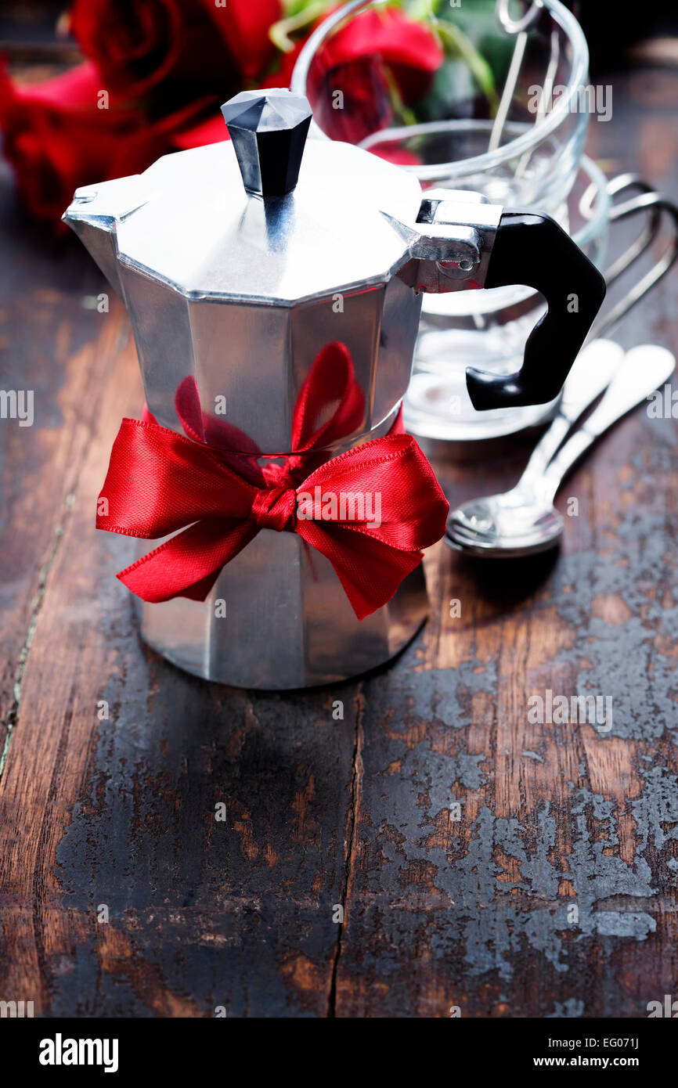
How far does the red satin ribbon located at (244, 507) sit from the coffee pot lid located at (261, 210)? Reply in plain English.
The real-world distance between the coffee pot lid located at (261, 210) and the red satin ribbon located at (244, 507) is approximately 3.4 inches.
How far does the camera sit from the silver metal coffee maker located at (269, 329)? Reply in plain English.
The silver metal coffee maker located at (269, 329) is at a depth of 16.9 inches.
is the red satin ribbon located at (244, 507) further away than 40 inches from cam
No
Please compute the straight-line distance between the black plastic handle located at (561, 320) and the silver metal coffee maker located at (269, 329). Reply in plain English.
A straight line from the black plastic handle located at (561, 320) to the silver metal coffee maker located at (269, 329) would be 3.4 inches long.
